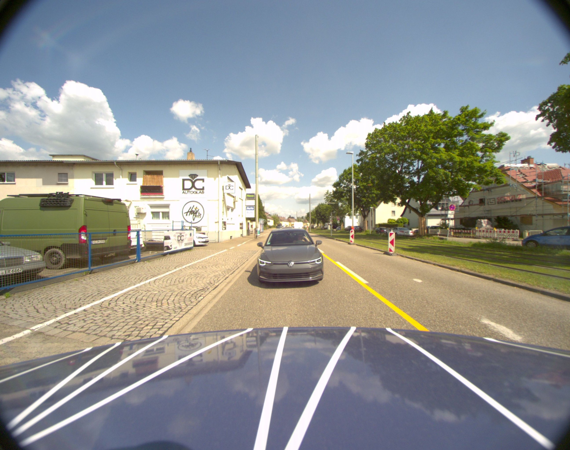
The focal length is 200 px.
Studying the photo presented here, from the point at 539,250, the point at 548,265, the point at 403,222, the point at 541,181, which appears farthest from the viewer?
the point at 403,222

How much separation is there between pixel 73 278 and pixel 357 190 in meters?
41.5

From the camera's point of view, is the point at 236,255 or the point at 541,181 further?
the point at 541,181

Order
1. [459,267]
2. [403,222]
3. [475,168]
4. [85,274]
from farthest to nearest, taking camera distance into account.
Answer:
[403,222], [475,168], [459,267], [85,274]

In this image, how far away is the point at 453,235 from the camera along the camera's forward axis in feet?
90.1

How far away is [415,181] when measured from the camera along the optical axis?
90.0 ft

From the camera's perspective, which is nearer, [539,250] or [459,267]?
[459,267]

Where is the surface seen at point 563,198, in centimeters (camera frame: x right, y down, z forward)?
(3078, -324, 2224)

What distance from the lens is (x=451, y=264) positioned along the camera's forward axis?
8.35m

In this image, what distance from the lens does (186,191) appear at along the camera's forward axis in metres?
17.8

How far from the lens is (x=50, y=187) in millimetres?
17936

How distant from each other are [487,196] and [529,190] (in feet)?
13.6

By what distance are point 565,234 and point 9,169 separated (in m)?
41.4

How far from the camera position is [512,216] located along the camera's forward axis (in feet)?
82.4

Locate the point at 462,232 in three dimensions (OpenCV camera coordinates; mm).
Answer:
(23066, 670, 26118)

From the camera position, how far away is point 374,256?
1067cm

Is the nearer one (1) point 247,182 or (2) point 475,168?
(2) point 475,168

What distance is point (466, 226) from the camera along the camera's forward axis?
30.0 m

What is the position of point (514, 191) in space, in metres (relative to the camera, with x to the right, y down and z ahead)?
(29.24, -4.54, 25.66)

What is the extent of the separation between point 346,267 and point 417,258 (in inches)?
178

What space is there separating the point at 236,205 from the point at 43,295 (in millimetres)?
18518

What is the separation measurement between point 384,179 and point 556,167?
26.4 metres

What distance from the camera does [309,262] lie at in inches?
193
